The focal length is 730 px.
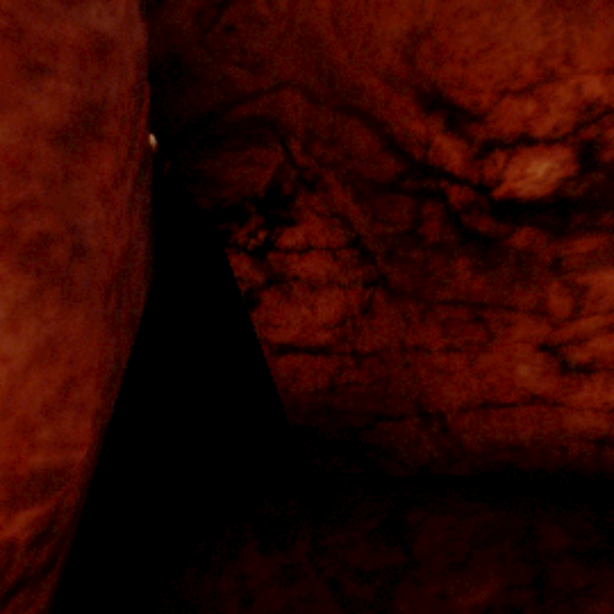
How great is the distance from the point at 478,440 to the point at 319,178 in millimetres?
3175

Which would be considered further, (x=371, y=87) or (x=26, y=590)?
(x=371, y=87)

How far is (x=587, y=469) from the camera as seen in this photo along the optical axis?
7471 millimetres

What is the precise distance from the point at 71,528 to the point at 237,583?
7.79 ft

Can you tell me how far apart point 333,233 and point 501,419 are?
253 centimetres

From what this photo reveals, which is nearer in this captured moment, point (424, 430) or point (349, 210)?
point (349, 210)

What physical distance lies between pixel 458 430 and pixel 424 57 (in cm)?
384

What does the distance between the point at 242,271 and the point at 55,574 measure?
339 cm

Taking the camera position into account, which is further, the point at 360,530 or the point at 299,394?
the point at 299,394

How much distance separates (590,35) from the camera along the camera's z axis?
541cm

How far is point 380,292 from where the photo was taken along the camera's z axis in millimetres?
7075

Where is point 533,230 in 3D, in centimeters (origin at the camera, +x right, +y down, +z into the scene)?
(191, -67, 614)

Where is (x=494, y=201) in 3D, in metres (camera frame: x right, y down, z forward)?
(1.60, -0.92, 6.16)

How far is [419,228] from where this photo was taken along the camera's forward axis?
6.66 meters

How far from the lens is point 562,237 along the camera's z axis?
616 cm

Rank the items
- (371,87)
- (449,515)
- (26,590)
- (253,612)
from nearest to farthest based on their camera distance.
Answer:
(26,590) → (371,87) → (253,612) → (449,515)

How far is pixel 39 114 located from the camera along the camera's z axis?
327 centimetres

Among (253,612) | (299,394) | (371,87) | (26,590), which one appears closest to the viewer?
(26,590)

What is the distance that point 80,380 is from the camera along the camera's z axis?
3.81 m

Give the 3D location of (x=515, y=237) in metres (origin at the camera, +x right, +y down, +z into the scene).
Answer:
(1.80, -0.62, 6.28)

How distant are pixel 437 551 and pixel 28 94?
521 cm

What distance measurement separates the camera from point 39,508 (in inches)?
150

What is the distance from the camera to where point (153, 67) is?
6.73m
